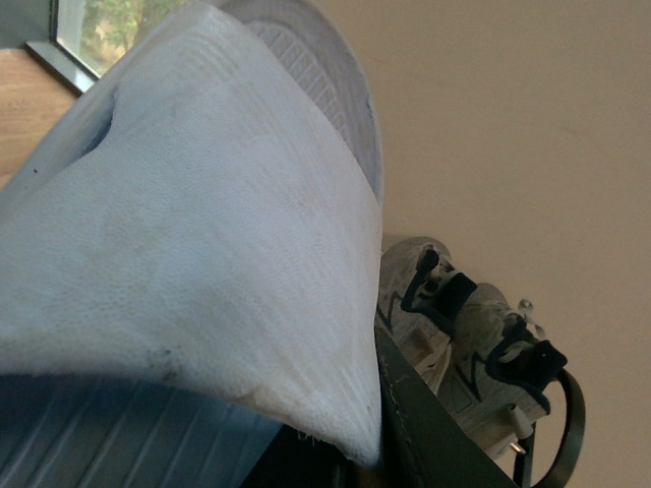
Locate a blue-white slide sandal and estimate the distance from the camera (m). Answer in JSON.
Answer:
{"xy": [184, 254], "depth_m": 0.060}

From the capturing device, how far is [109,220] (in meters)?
0.061

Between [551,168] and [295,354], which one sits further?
[551,168]

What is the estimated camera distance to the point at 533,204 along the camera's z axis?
420 millimetres

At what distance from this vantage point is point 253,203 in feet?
0.220

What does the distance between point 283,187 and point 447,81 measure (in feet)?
1.303

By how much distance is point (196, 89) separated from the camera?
78 mm

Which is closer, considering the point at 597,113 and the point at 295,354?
the point at 295,354

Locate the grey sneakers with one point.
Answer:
(458, 337)

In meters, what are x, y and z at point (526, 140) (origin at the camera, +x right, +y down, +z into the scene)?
(0.199, -0.107, 0.399)

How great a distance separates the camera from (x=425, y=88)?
42.4cm

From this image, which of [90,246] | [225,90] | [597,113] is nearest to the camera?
[90,246]

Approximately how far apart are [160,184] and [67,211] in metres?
0.014

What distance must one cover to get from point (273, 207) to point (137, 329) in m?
0.028

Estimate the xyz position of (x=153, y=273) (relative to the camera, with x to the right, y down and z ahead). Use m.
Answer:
(-0.025, 0.004, 0.058)

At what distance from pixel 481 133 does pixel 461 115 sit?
2.8 centimetres

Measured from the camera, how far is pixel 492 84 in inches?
15.51

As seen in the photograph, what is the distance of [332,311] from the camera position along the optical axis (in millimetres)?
70

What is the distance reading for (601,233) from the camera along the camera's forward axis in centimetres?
40.1
